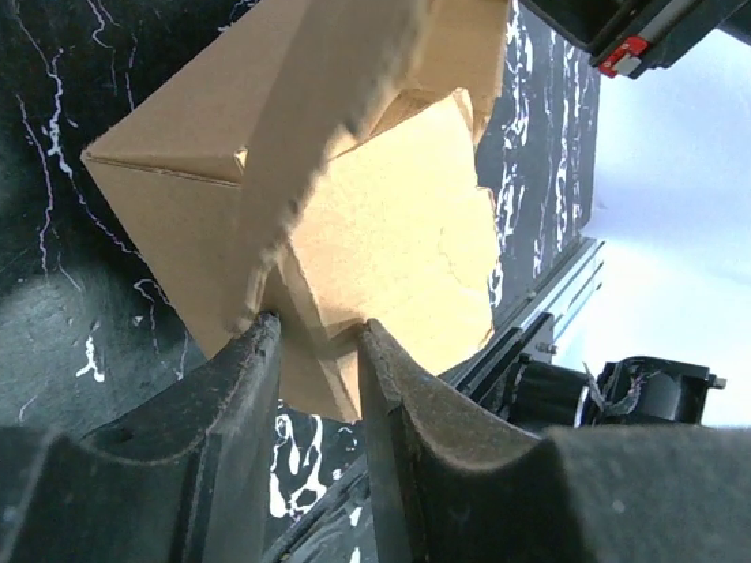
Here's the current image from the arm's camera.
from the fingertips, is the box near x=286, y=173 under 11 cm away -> Yep
